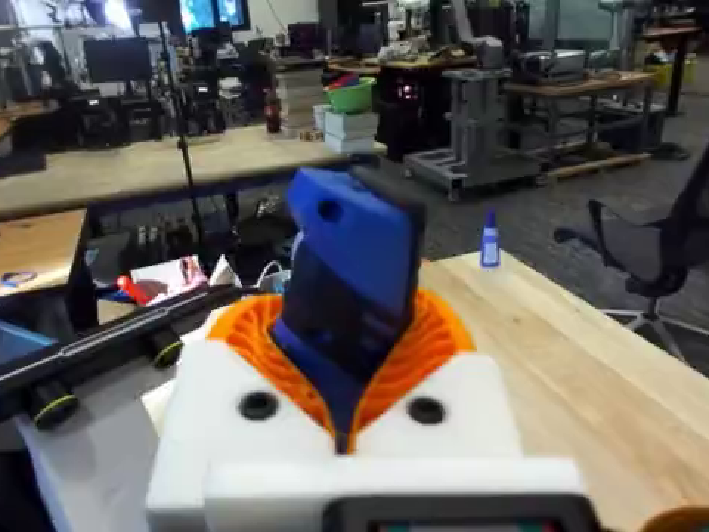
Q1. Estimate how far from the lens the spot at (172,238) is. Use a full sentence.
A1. Relative to the camera, the spot at (172,238) sits at a depth of 3.02 m.

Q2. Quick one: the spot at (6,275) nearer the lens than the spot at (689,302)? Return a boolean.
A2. True

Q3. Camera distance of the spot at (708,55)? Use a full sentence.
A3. The distance from the camera to the spot at (708,55) is 6.17 m.

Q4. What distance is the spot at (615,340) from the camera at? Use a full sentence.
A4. The distance between the lens and the spot at (615,340) is 0.76 m.

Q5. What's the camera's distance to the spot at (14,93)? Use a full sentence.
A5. The range from the camera to the spot at (14,93) is 4.10 m.

